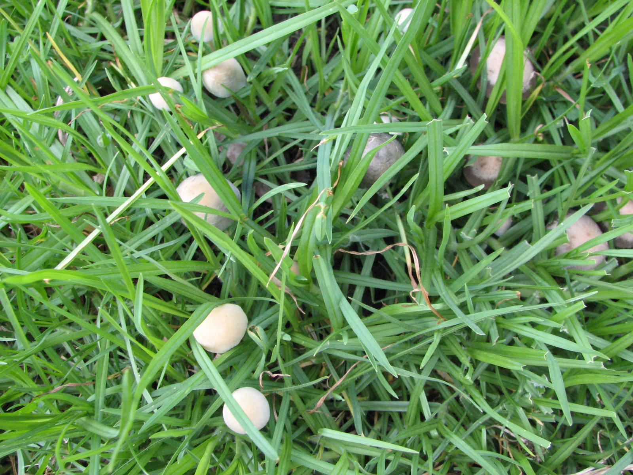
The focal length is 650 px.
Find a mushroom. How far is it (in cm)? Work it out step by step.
Location: (497, 68)
Edges: (472, 53), (532, 84)
Size in the image = √((532 − 472)² + (84 − 53)²) = 68 px
Real size ≈ 2.7 cm
Distance = focal length × real size / size in the image = 650 × 2.7 / 68 = 25.8 cm
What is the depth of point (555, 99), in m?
0.271
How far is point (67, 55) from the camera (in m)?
0.277
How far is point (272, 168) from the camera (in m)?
0.261
